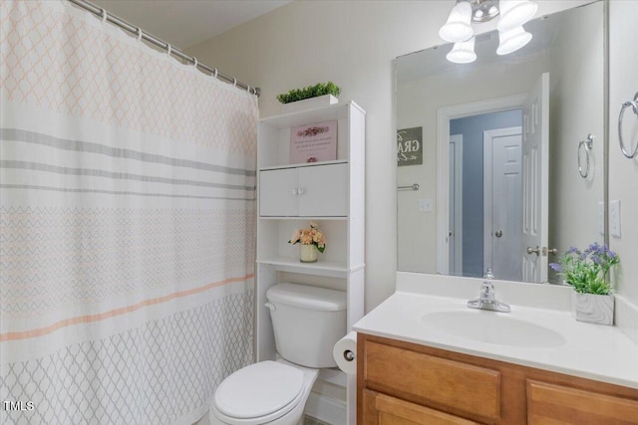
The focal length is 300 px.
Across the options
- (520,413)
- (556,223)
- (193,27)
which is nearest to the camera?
(520,413)

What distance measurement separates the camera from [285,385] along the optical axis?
135 cm

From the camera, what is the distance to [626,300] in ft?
3.16

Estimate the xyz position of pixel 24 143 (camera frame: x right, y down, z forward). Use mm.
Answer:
(-981, -229, 1015)

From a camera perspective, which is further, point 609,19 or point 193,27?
point 193,27

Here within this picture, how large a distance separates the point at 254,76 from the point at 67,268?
1.53m

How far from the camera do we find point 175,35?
2.22m

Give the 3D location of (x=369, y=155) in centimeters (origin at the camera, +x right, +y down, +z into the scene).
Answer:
(27, -30, 162)

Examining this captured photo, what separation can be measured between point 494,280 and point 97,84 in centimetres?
181

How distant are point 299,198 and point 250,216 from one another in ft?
1.52

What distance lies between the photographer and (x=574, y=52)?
121 centimetres

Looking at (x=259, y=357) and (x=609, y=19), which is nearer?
(x=609, y=19)

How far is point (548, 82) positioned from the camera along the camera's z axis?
1237 mm

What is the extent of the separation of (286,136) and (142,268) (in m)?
1.07

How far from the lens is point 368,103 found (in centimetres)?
162

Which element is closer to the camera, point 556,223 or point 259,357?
point 556,223

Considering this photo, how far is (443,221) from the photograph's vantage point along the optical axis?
145 centimetres

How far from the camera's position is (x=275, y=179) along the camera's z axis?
1708mm

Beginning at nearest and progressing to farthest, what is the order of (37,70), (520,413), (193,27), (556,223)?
(520,413)
(37,70)
(556,223)
(193,27)

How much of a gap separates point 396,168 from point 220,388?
130 cm

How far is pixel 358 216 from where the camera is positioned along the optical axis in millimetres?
1554

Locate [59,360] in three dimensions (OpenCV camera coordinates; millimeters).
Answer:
(-942, 539, 1105)

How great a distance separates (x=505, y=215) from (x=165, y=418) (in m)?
1.84
